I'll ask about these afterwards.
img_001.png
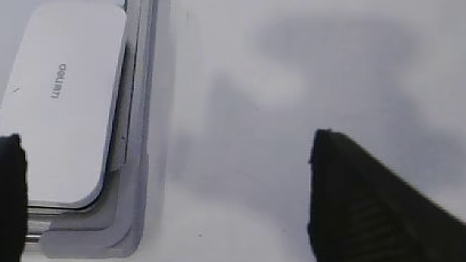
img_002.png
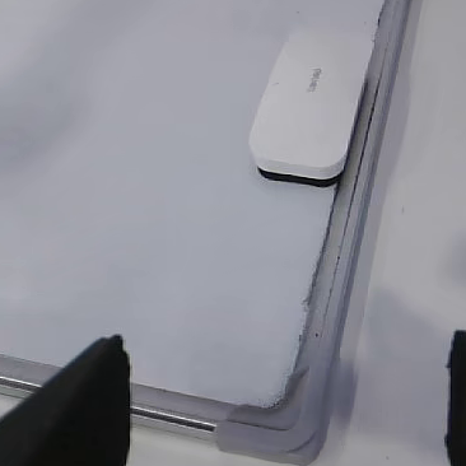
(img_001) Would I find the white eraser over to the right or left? Left
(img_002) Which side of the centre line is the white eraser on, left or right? Right
